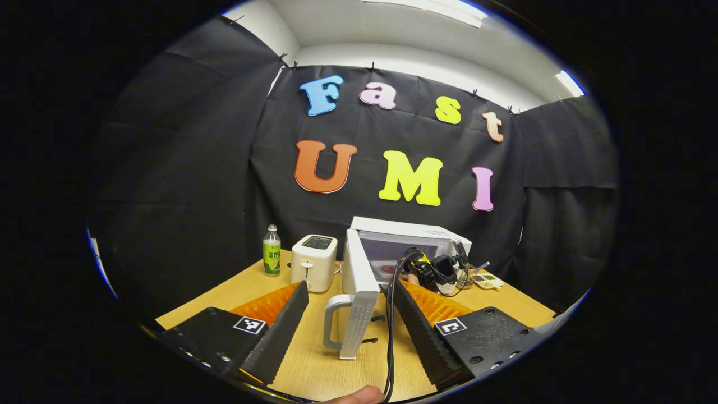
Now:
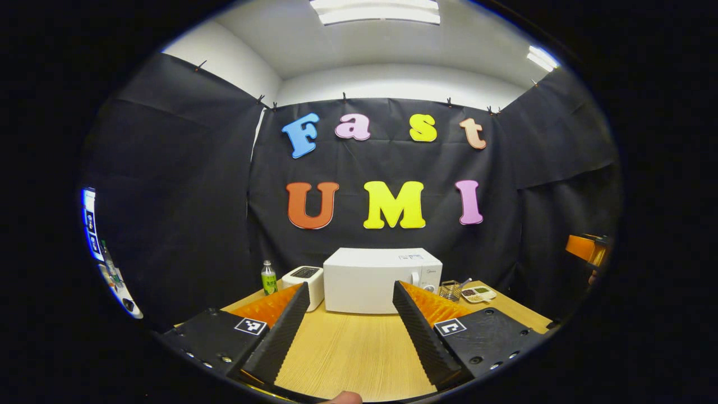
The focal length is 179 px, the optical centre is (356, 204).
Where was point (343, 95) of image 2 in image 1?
[372, 65]
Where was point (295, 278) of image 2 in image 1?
[307, 248]
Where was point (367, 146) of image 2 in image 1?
[391, 115]
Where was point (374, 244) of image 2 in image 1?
[388, 216]
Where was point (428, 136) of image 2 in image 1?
[453, 119]
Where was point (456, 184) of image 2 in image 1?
[473, 169]
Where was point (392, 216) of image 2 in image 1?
[409, 190]
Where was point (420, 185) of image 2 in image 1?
[440, 163]
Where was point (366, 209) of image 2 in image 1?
[383, 178]
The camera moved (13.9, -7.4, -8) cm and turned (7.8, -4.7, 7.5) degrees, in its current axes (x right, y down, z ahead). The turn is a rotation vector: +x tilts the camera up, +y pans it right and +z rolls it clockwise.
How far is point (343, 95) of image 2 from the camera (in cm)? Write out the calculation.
In image 1: (372, 65)
Lens distortion: too large to triangulate
Depth: about 106.7 cm
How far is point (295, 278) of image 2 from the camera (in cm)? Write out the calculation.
In image 1: (307, 248)
Lens distortion: too large to triangulate
Depth: about 55.5 cm
